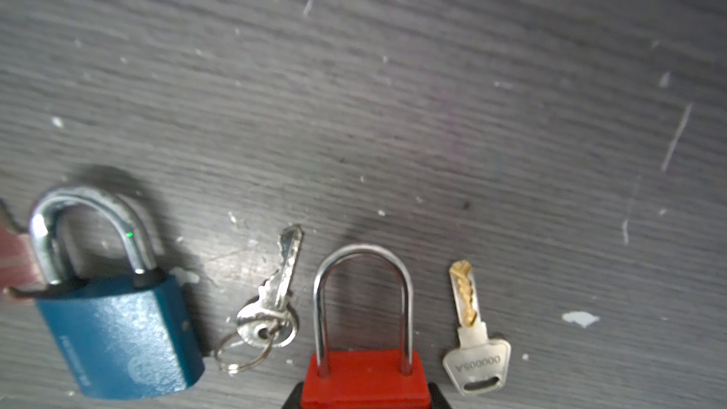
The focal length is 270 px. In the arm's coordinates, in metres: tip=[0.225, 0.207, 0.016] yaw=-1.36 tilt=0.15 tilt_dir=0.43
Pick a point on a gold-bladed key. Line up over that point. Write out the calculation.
Gold-bladed key: at (472, 344)
Going straight down, the gripper lands at: (363, 395)
Gap right in the image ≈ 0.040 m
Gap up in the image ≈ 0.014 m
Image right, in the arm's axes = (cos(yaw), sin(yaw)) = (cos(-1.36), sin(-1.36)) = (0.209, -0.978)
Image up, in the arm's axes = (-sin(yaw), cos(yaw)) = (0.978, 0.209)
Move = gap right × image right + gap up × image up = 0.040 × (0.209, -0.978) + 0.014 × (0.978, 0.209) = (0.022, -0.036) m
New position = tip + move = (0.225, 0.207) + (0.022, -0.036) = (0.247, 0.171) m
Distance to move = √(0.022² + (-0.036)²) = 0.042 m
Lined up to begin with (within 0.02 m)? 0.042 ≥ 0.02, so no
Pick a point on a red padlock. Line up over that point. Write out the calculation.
Red padlock: at (362, 374)
Going straight down, the gripper lands at: (363, 395)
Gap right in the image ≈ 0.000 m
Gap up in the image ≈ 0.014 m
Image right, in the arm's axes = (cos(yaw), sin(yaw)) = (cos(-1.36), sin(-1.36)) = (0.209, -0.978)
Image up, in the arm's axes = (-sin(yaw), cos(yaw)) = (0.978, 0.209)
Move = gap right × image right + gap up × image up = 0.000 × (0.209, -0.978) + 0.014 × (0.978, 0.209) = (0.014, 0.003) m
New position = tip + move = (0.225, 0.207) + (0.014, 0.003) = (0.239, 0.210) m
Distance to move = √(0.014² + 0.003²) = 0.014 m
Lined up to begin with (within 0.02 m)? 0.014 < 0.02, so yes
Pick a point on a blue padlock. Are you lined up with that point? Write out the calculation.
Blue padlock: at (120, 332)
Going straight down, the gripper lands at: (363, 395)
Gap right in the image ≈ -0.069 m
Gap up in the image ≈ 0.030 m
Image right, in the arm's axes = (cos(yaw), sin(yaw)) = (cos(-1.36), sin(-1.36)) = (0.209, -0.978)
Image up, in the arm's axes = (-sin(yaw), cos(yaw)) = (0.978, 0.209)
Move = gap right × image right + gap up × image up = -0.069 × (0.209, -0.978) + 0.030 × (0.978, 0.209) = (0.015, 0.074) m
New position = tip + move = (0.225, 0.207) + (0.015, 0.074) = (0.240, 0.281) m
Distance to move = √(0.015² + 0.074²) = 0.076 m
Lined up (within 0.02 m)? 0.076 ≥ 0.02, so no
